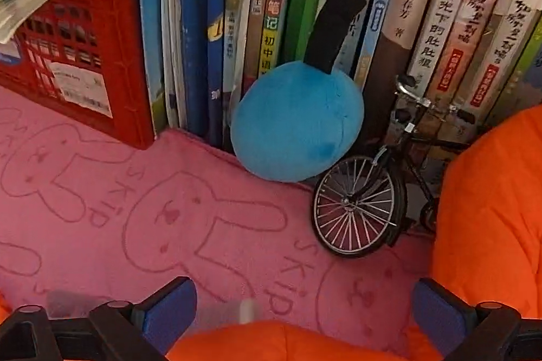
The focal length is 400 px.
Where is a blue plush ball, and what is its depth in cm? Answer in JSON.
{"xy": [298, 118], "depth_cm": 19.2}
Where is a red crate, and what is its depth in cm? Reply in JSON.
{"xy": [85, 35], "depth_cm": 20.0}
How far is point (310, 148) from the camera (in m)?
0.193
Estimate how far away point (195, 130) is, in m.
0.262
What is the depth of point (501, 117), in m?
0.211
